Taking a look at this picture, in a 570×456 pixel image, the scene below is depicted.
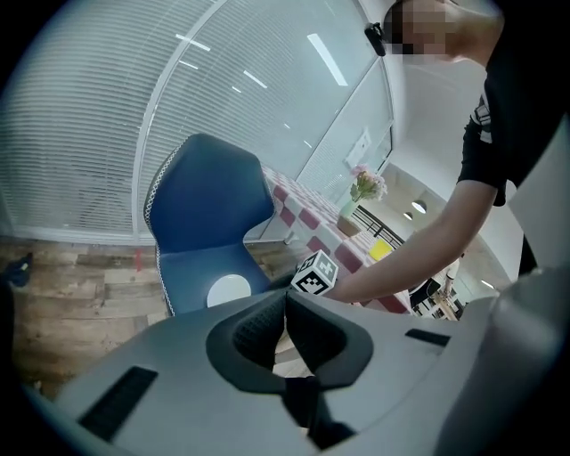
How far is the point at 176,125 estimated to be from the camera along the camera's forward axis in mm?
447

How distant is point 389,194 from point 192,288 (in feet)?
16.70

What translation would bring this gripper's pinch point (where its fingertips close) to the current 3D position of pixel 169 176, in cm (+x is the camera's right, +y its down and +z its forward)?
(-28.7, -16.9, 14.0)

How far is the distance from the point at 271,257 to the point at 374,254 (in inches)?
43.83

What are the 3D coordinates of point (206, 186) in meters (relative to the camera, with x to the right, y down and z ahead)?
(-0.239, -0.115, 0.357)

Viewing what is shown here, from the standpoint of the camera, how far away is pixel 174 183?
0.27m

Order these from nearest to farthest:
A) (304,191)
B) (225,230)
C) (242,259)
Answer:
(225,230)
(242,259)
(304,191)

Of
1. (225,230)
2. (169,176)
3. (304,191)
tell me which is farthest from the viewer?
(304,191)

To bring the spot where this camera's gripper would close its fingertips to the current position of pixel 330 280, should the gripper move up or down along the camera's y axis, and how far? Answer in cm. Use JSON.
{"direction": "down", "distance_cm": 6.4}

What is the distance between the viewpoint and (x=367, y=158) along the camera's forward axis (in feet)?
5.72

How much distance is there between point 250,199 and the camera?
0.52 m

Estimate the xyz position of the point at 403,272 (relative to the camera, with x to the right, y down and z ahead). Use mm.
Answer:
(228, 92, 207)

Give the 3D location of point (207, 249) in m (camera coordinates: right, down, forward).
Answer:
(-0.319, 0.099, 0.487)

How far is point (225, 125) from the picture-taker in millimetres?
596

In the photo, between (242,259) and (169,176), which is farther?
(242,259)

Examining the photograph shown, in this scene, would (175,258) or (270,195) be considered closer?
(175,258)

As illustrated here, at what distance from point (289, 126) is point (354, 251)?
911mm

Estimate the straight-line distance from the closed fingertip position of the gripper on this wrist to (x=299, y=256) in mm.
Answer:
1707

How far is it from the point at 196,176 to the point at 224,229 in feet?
0.78

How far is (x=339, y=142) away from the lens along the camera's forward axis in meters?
1.20

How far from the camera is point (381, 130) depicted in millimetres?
1496

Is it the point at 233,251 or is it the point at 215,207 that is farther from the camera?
the point at 233,251

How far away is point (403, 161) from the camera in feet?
7.33

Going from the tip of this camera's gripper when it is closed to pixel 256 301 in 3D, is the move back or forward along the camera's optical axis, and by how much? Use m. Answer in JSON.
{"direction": "back", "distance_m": 0.025}

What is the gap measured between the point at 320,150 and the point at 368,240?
2.952ft

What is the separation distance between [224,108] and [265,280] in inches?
34.88

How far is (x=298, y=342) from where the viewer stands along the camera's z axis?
85 millimetres
